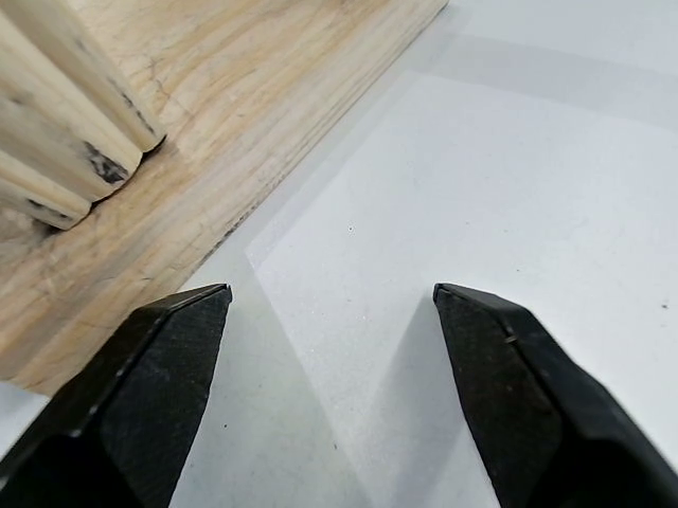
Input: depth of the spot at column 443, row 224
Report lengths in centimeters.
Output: Depth: 11.7 centimeters.
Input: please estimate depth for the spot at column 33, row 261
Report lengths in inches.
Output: About 3.7 inches.
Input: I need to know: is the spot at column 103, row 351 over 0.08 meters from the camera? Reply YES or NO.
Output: NO
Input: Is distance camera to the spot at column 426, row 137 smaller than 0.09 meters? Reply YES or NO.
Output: NO
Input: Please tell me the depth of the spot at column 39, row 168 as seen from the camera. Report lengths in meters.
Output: The camera is 0.082 meters from the spot at column 39, row 168.
